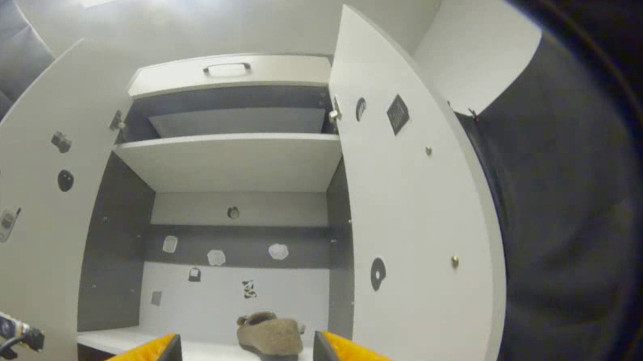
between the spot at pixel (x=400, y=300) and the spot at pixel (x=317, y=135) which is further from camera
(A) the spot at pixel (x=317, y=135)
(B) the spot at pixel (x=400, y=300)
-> (A)
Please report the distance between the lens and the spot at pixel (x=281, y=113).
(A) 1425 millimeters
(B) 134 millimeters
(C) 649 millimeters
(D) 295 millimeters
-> (C)
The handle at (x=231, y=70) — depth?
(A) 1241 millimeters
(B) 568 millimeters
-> (B)
